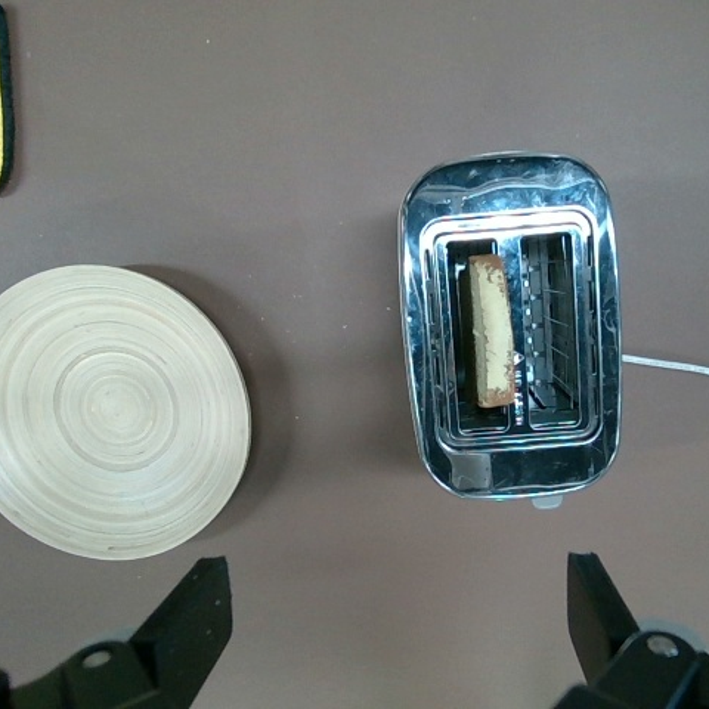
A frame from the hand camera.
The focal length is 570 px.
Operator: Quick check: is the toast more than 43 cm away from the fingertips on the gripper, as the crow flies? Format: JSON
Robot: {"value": false}
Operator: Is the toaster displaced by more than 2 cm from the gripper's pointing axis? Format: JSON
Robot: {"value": true}
